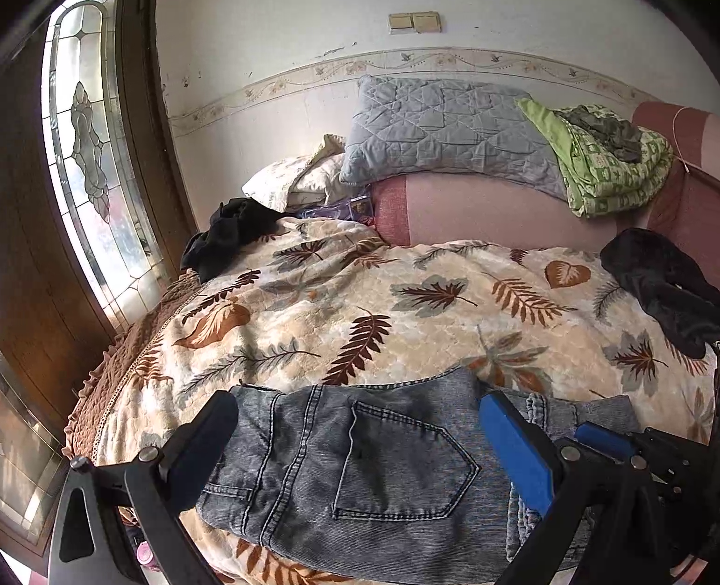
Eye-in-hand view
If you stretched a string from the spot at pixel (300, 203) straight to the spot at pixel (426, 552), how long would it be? 80.4 cm
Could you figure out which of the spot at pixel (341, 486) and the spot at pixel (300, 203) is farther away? the spot at pixel (300, 203)
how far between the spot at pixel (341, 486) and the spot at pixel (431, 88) 92.2 cm
